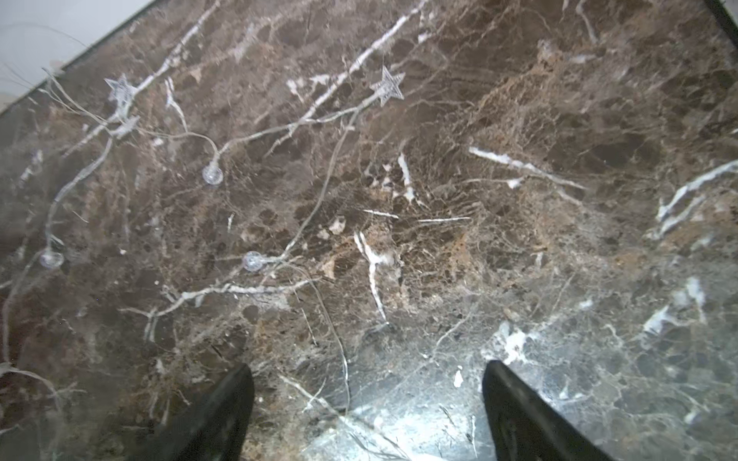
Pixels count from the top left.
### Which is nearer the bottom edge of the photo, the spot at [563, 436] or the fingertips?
the spot at [563, 436]

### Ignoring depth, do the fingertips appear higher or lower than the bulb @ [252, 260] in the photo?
lower

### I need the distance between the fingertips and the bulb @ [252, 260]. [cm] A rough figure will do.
18 cm

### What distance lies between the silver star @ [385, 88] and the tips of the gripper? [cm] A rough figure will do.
21 cm

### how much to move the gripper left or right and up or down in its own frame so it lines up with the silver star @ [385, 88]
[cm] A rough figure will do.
1 cm right / 9 cm up

